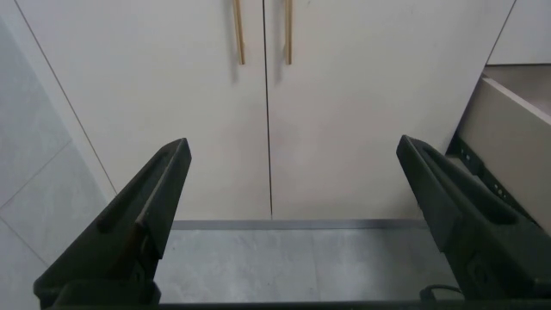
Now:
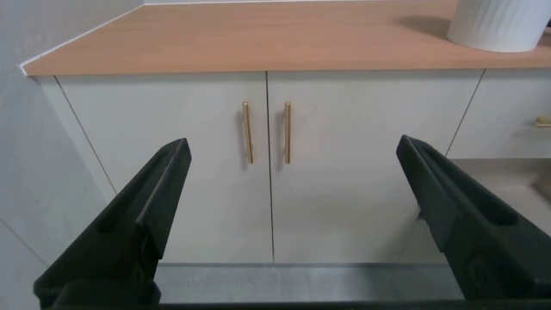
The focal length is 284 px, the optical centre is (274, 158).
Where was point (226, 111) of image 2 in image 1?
out of view
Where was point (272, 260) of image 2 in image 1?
[270, 217]
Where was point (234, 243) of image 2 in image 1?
[225, 191]
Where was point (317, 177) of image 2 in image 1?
[324, 93]
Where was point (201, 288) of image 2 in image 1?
[188, 251]
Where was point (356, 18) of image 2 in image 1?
out of view
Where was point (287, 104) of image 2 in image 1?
out of view
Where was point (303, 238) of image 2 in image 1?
[306, 183]
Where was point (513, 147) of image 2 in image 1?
out of view
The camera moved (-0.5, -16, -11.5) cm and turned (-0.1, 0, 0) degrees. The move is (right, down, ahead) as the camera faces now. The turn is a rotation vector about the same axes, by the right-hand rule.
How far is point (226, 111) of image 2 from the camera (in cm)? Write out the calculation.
In image 1: out of view, so can't triangulate
Estimated depth ≈ 51.3 cm
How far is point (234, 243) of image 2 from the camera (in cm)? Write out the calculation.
In image 1: (225, 191)
Lens distortion: small
Without the rotation = (225, 191) rotated by (0.1, 0, 0) degrees = (225, 190)
Shift in y = 190 - 243 = -53 px
Pixels from centre = 190 - 158 = 32 px
Depth = (focal length · move down - pixels from centre · move ahead) / shift = (284 · (-16) - 32 · (-11.5)) / (-53) = (-4544 - (-368)) / (-53) = -4176 / (-53) = 78.8 cm
